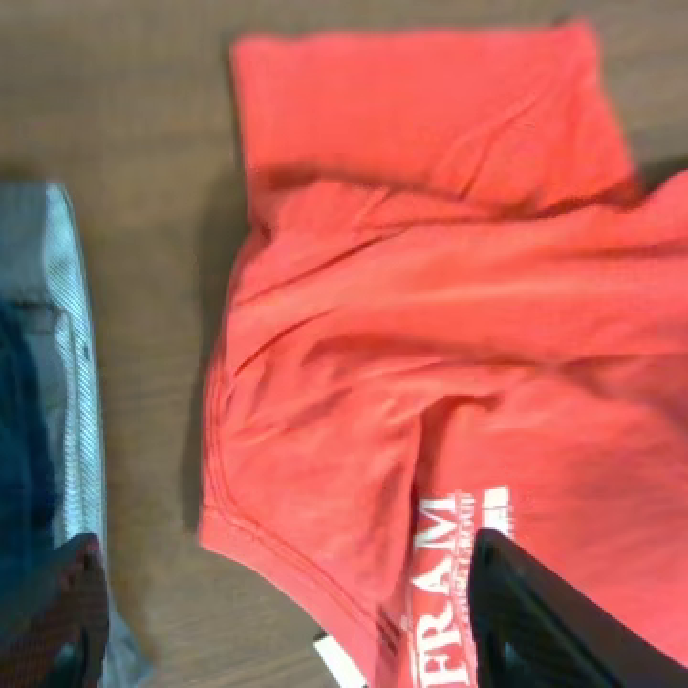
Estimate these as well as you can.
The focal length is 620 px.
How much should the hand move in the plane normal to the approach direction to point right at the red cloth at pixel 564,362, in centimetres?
15.3 centimetres to the right / 8.8 centimetres down.

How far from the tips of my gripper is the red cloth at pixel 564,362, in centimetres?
29.4 centimetres.

